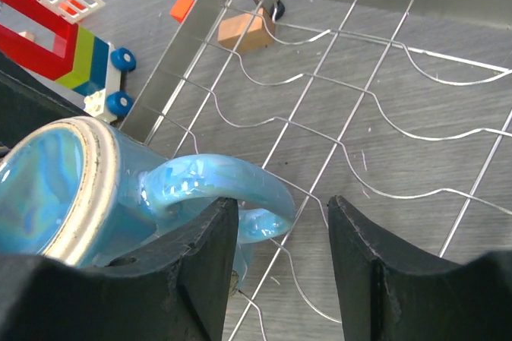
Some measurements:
Prompt: Imagine showing someone this image flipped left-to-right; which object would they see farther right, the blue mug at pixel (83, 196) or the wooden block at pixel (257, 39)? Answer in JSON.
Response: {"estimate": "the blue mug"}

Prompt: Would a robot that believes the blue mug at pixel (83, 196) is further left than the wooden block at pixel (257, 39) in this view be mistaken? Answer in JSON.
Response: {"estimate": "no"}

Prompt: For a loop over y counting down from height-1 in top-left-origin pixel coordinates, which is reached first, the wooden block at pixel (257, 39) or the blue mug at pixel (83, 196)? Answer in JSON.
Response: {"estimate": "the blue mug"}

